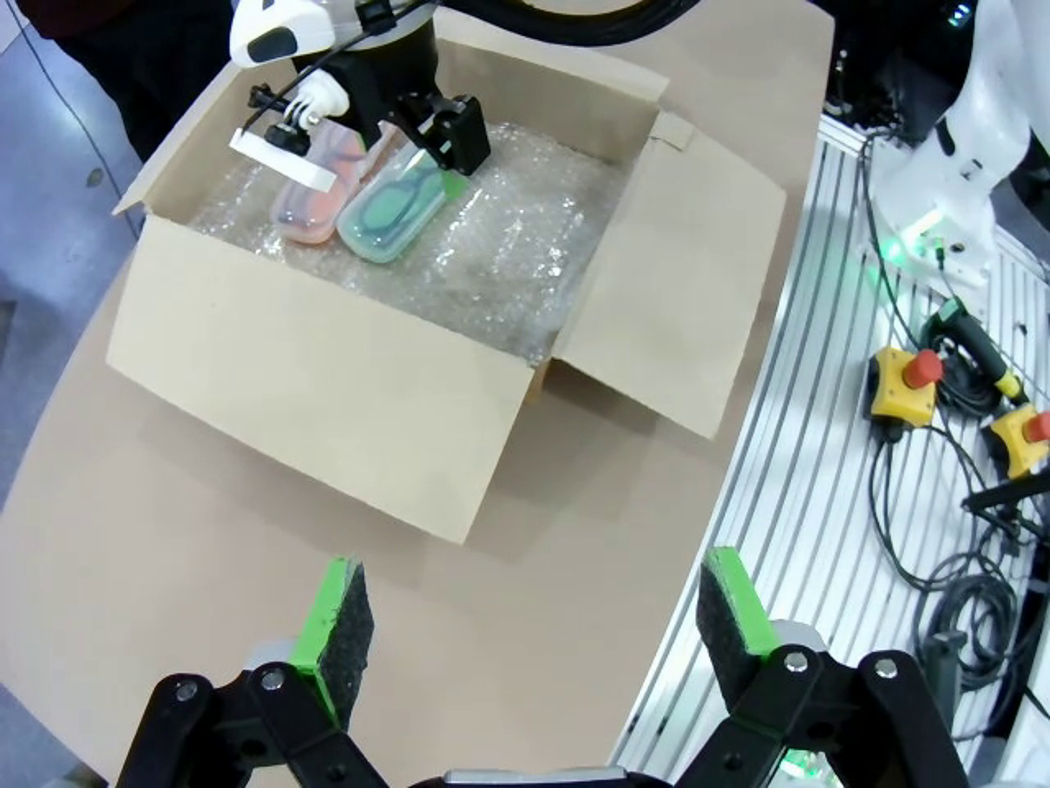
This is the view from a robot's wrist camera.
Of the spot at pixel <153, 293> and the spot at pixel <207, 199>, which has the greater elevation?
spot at pixel <153, 293>

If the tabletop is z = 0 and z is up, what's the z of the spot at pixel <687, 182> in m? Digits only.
0.094

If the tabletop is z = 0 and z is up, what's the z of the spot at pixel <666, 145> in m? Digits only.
0.098

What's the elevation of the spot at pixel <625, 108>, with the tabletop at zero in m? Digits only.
0.078

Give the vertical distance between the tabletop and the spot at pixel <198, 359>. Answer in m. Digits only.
0.064

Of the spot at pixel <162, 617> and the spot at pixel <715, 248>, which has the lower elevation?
spot at pixel <162, 617>

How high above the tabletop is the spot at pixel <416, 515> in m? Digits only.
0.055

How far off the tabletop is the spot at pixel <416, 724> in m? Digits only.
0.000

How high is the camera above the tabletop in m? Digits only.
0.446

